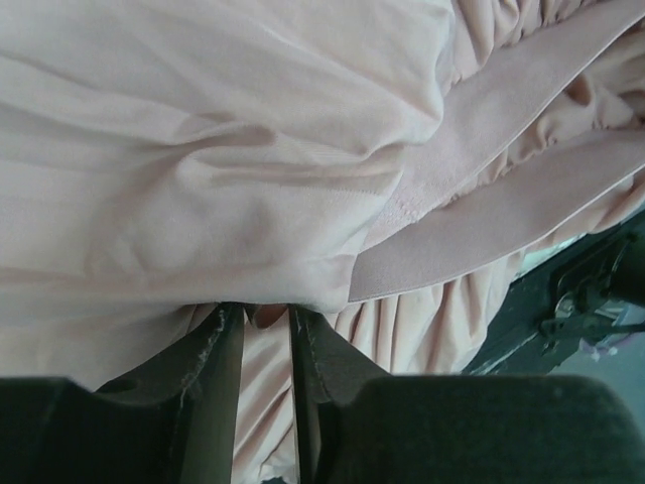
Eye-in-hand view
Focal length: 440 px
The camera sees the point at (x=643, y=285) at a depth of 39.9 cm.
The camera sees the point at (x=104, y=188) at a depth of 14.1 cm.
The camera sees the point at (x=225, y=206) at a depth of 14.0 cm.
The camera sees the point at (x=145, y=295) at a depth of 14.1 cm.
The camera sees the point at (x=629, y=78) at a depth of 23.1 cm.
